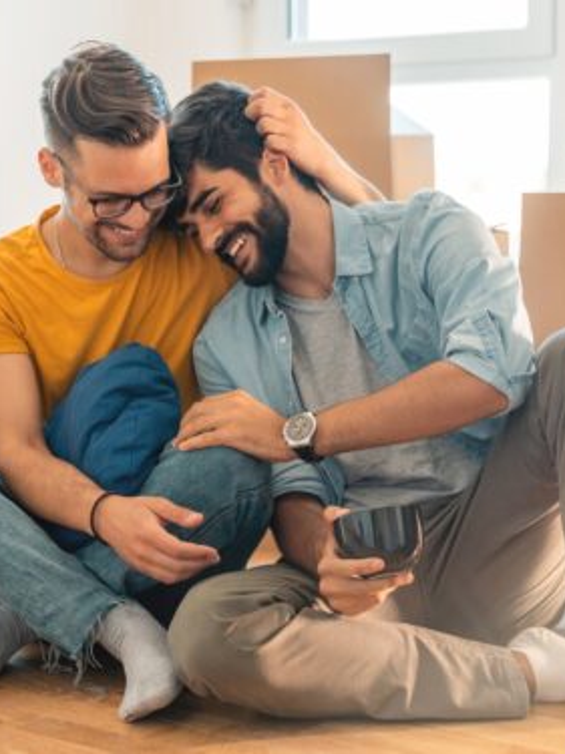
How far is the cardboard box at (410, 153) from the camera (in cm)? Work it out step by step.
Edges: (395, 107), (397, 199)
Physical size ≈ 16.8 cm
Size in pixels = sqrt((397 - 395)^2 + (199 - 107)^2) = 92 px
Focal length ≈ 1520 px
Distance = focal length * physical size / size in pixels = 1520 * 16.8 / 92 = 277.6 cm
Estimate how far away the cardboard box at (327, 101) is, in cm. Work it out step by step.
Edges: (192, 88), (390, 88)
Physical size ≈ 34.5 cm
Size in pixels = 390 - 192 = 198 px
Distance = focal length * physical size / size in pixels = 1520 * 34.5 / 198 = 264.8 cm
